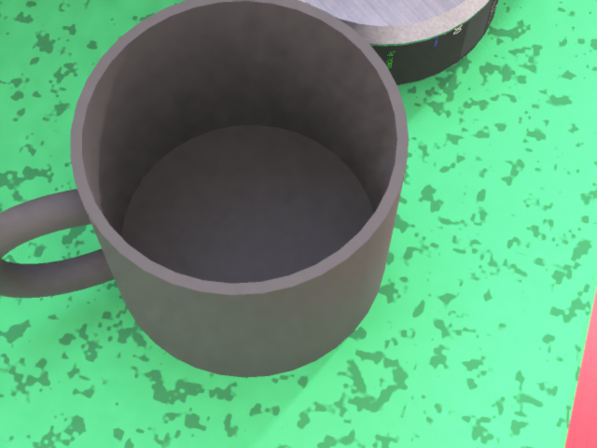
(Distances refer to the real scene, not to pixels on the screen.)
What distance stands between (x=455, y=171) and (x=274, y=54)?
0.078 m

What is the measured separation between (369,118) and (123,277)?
8.3 cm

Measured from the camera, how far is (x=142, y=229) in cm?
36.6

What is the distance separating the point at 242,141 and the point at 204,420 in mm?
92

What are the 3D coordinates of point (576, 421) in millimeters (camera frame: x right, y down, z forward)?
(304, 215, 1261)

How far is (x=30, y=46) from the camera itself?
396 millimetres

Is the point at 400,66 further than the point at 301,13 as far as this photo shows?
Yes

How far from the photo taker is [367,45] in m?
0.308

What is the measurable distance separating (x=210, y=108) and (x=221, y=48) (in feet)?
0.114

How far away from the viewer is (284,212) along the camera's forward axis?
368 mm

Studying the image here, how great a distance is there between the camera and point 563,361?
0.354 metres

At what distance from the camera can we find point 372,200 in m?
0.364

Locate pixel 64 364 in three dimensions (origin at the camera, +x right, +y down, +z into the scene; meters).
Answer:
(-0.071, 0.043, 0.353)

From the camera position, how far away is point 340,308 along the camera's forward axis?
12.57 inches

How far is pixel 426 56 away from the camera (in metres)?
0.369

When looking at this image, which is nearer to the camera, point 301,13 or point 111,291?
point 301,13
